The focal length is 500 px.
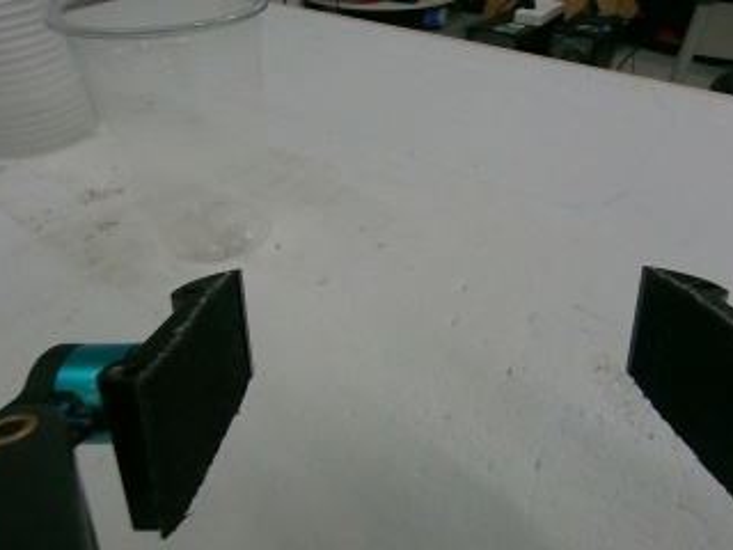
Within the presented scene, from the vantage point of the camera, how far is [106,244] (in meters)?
0.223

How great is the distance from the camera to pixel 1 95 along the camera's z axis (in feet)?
0.873

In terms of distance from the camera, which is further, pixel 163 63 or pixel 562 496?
pixel 163 63

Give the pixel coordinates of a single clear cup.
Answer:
(177,127)

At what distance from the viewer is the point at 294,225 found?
22.9 cm

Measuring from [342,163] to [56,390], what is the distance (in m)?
0.217

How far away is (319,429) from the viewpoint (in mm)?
150

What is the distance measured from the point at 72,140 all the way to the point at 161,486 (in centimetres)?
29.0

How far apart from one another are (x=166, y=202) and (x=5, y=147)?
0.471ft

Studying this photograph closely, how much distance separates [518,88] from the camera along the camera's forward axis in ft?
1.159

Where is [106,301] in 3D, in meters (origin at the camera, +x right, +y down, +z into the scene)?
(-0.100, 0.010, 0.195)

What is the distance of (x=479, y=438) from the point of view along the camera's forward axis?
146 mm

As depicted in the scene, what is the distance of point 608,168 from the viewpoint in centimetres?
26.3

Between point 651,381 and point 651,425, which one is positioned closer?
point 651,381

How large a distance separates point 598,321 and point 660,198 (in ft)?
0.336

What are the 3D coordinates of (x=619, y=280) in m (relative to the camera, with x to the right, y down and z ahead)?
(0.102, 0.002, 0.196)

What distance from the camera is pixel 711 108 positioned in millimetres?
320
